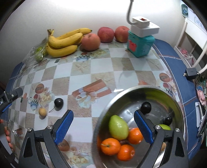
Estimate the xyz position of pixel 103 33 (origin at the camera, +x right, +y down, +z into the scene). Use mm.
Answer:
(4, -223, 265)

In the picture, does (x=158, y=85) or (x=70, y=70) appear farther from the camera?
(x=70, y=70)

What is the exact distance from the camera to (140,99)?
181 millimetres

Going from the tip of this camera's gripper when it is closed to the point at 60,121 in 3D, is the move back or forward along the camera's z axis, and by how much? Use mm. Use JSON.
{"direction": "back", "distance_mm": 50}

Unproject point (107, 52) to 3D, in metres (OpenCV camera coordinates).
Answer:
(0.018, -0.134, 0.270)

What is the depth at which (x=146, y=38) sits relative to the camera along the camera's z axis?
0.595ft

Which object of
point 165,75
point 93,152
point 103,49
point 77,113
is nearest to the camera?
point 93,152

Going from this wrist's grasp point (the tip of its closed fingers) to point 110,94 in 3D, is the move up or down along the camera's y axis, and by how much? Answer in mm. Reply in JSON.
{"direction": "up", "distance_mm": 23}

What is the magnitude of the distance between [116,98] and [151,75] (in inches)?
6.02

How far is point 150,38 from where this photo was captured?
0.602 feet

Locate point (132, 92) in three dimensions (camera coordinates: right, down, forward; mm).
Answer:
(65, 9, 169)

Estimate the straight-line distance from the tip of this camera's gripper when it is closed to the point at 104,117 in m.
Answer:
0.026

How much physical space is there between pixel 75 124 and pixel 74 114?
2.6 cm

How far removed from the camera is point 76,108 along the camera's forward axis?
188mm

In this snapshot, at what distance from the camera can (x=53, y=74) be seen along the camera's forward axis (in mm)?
241

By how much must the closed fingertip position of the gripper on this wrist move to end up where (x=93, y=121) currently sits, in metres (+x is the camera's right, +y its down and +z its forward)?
(-0.024, 0.039, 0.043)

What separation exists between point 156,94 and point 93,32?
0.382 meters

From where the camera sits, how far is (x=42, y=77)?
0.242m

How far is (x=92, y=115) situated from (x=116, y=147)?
0.093m

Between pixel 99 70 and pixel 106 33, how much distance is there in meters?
0.171

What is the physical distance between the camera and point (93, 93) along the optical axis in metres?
0.202

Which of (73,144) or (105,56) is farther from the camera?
(105,56)

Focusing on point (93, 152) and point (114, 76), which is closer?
point (93, 152)

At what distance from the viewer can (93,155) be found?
134 millimetres

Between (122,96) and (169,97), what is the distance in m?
0.134

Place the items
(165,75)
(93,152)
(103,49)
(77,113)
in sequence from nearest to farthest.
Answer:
(93,152) < (77,113) < (165,75) < (103,49)

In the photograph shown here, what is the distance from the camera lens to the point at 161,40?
0.336 m
